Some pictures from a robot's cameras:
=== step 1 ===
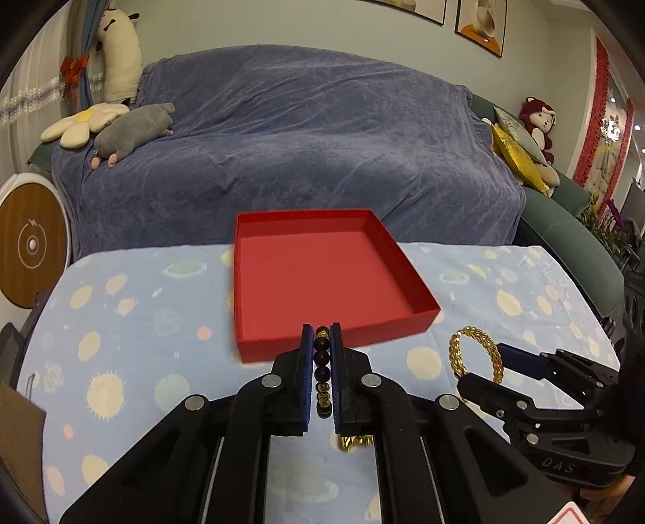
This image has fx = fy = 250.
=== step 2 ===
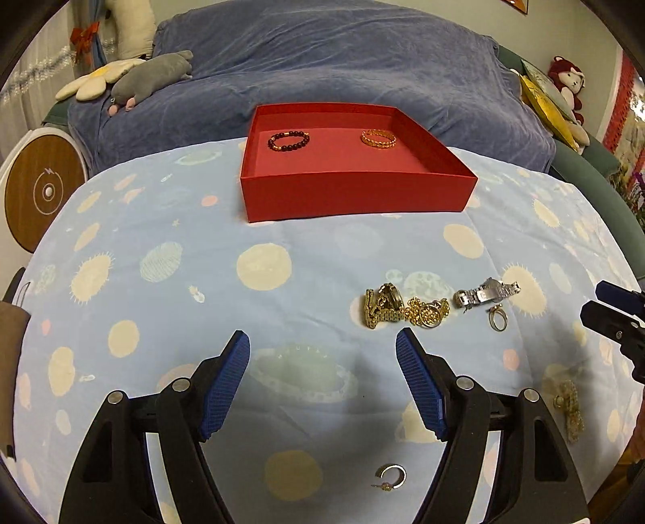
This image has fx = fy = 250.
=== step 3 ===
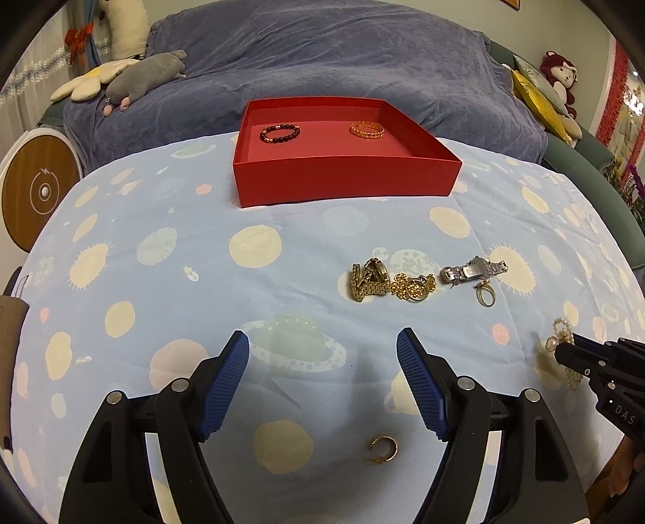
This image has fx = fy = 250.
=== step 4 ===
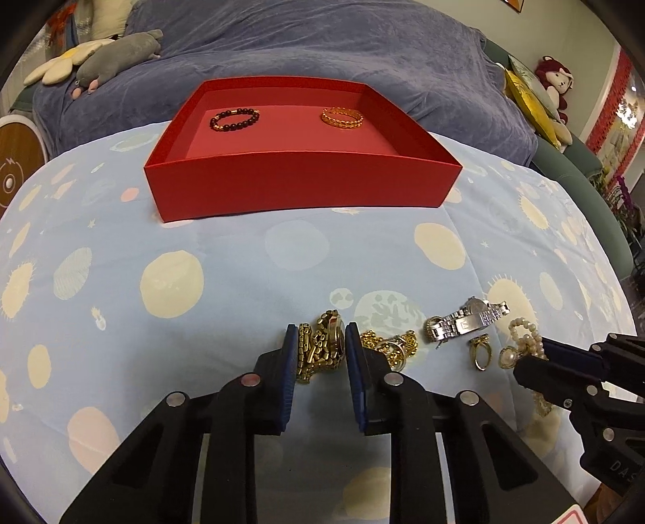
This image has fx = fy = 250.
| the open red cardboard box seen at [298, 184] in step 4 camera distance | 16.0 cm |
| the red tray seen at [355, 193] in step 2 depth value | 21.8 cm |
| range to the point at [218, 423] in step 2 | 6.9 cm |
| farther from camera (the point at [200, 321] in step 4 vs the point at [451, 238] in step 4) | the point at [451, 238] in step 4 |
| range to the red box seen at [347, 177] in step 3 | 22.6 cm |
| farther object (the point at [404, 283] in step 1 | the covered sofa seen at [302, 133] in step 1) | the covered sofa seen at [302, 133] in step 1 |
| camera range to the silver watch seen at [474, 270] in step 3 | 19.2 cm |
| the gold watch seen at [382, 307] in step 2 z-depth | 17.0 cm |
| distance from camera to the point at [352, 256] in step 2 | 20.8 cm |
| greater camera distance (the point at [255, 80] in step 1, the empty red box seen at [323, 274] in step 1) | the point at [255, 80] in step 1 |
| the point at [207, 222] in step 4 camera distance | 16.2 cm |
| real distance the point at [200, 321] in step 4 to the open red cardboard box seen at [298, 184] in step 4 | 10.7 cm |
